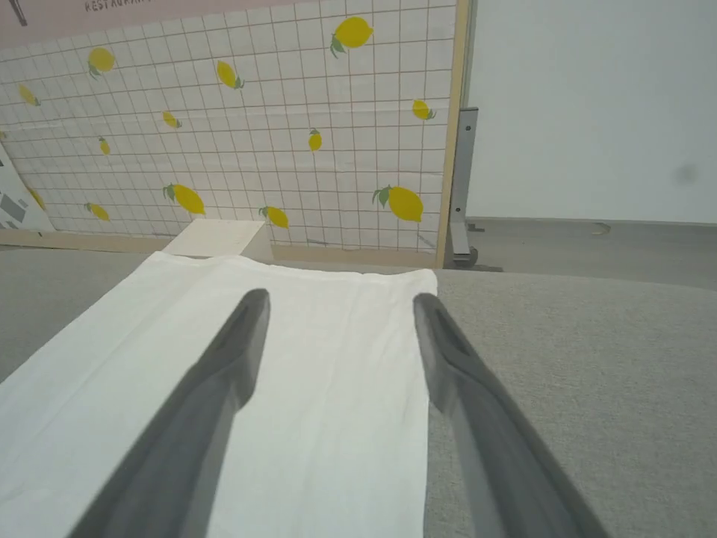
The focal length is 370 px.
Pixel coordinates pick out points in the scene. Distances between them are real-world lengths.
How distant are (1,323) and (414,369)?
446 mm

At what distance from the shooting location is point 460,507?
21.5cm

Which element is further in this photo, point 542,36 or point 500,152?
point 500,152

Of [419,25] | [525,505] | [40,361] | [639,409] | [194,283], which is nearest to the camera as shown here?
[525,505]

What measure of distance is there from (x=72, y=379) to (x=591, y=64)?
40.70 inches

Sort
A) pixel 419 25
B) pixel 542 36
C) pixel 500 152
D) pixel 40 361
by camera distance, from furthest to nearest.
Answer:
pixel 500 152 > pixel 542 36 > pixel 419 25 > pixel 40 361

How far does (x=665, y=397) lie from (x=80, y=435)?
0.425 m

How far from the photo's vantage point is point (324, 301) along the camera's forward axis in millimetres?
370

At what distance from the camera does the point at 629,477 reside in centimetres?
22.6

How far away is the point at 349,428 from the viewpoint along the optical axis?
0.256m

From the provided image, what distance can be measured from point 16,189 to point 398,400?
1.451 meters

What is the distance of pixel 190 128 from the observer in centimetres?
87.0

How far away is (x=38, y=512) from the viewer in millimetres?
214

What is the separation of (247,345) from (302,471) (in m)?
0.186

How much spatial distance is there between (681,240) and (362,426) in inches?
45.47

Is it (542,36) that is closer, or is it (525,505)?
(525,505)

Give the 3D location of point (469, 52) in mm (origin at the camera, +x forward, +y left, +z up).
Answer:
(791, -234, 456)

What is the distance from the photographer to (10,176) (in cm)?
105.9

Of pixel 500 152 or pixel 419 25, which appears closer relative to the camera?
pixel 419 25

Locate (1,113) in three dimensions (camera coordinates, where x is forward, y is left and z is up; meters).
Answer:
(0.926, 1.000, 0.440)

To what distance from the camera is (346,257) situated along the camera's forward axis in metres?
1.009

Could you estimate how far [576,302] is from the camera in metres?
0.362

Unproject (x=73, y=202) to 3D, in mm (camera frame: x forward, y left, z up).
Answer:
(1088, 900, 212)
